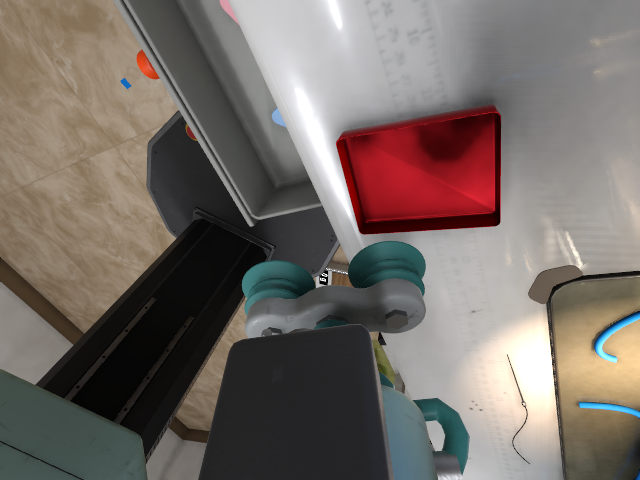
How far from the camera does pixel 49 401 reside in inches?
16.43

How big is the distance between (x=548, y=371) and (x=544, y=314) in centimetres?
6.0

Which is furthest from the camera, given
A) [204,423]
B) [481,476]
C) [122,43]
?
[204,423]

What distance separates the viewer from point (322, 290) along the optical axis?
13.2 centimetres

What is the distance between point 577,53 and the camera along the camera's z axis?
139 millimetres

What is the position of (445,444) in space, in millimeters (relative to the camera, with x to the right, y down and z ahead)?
(33, 55, 94)

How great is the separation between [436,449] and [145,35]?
45.3 cm

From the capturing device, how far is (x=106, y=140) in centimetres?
125.0

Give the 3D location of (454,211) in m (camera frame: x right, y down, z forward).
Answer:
(0.075, -0.016, 0.196)

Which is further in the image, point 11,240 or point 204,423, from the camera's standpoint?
point 204,423

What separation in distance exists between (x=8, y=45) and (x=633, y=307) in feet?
5.349

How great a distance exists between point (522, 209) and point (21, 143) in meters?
1.794

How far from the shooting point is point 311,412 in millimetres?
62

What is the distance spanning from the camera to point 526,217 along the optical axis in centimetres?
18.6

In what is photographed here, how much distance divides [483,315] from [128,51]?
1188mm

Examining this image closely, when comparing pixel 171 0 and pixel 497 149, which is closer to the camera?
pixel 497 149

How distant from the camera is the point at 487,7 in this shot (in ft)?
0.453

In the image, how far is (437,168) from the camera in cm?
18.3

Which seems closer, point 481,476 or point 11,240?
point 481,476

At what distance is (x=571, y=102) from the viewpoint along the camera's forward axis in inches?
5.89

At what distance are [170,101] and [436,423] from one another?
1.114 meters

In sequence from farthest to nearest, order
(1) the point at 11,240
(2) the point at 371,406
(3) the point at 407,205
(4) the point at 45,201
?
(1) the point at 11,240
(4) the point at 45,201
(3) the point at 407,205
(2) the point at 371,406

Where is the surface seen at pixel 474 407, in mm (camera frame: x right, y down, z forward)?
(134, 146, 305)
